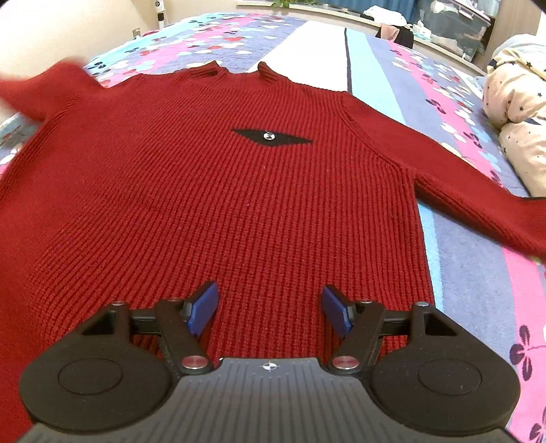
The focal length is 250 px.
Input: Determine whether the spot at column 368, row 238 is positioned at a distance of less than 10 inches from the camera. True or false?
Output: True
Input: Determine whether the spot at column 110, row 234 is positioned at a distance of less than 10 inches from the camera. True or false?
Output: True
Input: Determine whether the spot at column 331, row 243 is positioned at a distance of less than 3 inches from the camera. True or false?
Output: False
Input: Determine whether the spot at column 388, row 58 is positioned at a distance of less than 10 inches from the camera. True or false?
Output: False
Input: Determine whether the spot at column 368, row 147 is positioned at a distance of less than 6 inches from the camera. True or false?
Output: False
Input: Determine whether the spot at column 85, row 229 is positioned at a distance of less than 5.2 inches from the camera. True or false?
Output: False
